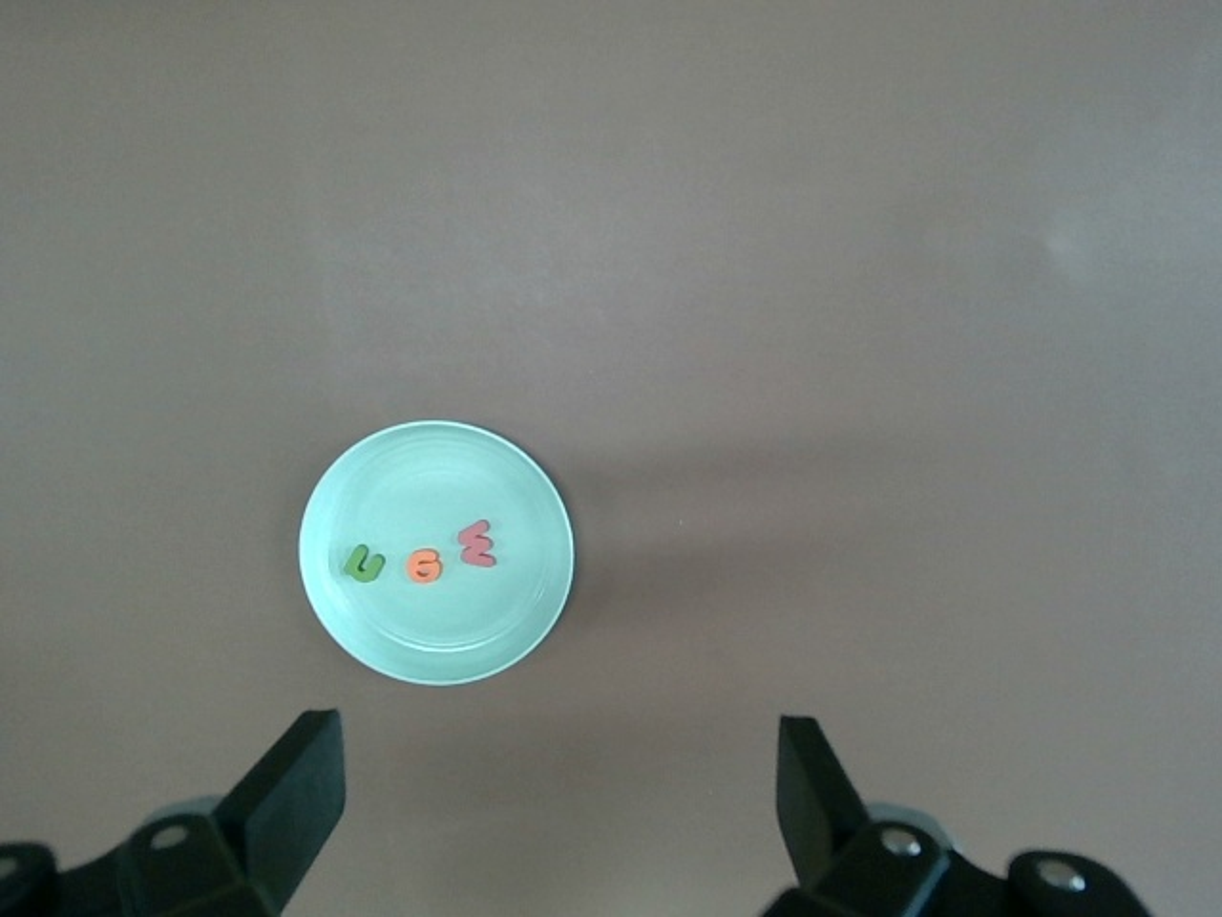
> Would you mind estimating how wide the blue plate is? Roughly is fine.
20 centimeters
